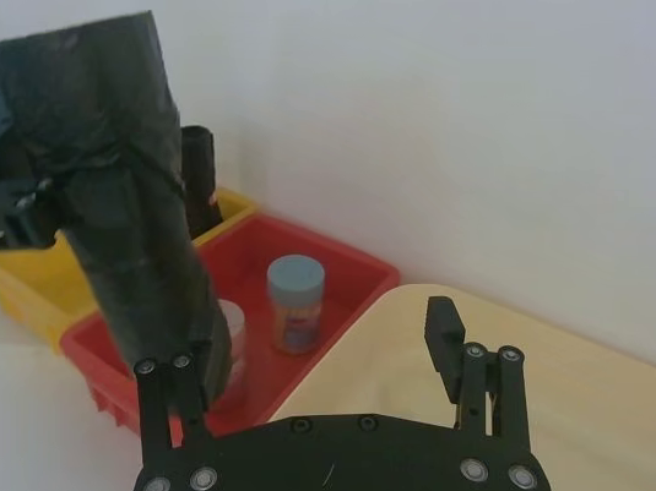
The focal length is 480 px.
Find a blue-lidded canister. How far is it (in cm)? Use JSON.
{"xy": [296, 277], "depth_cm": 40.7}
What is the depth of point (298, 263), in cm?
42.2
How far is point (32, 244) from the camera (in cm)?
15.2
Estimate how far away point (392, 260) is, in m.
0.459
